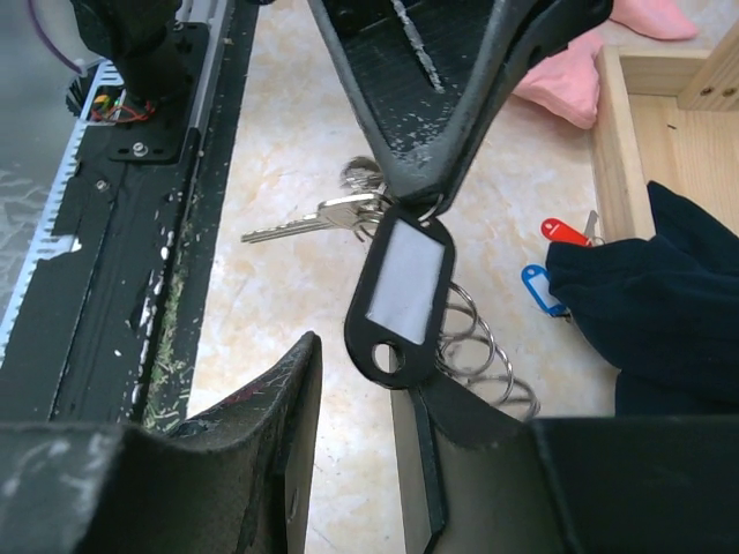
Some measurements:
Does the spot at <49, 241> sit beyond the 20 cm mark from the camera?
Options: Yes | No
Yes
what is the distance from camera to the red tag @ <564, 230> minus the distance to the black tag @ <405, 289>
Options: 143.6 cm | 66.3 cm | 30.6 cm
30.6 cm
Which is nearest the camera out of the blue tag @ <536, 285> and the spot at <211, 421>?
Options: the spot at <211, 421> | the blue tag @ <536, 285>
the spot at <211, 421>
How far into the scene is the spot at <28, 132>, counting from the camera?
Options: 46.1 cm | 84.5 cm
46.1 cm
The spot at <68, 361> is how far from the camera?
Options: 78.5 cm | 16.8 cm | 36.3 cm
36.3 cm
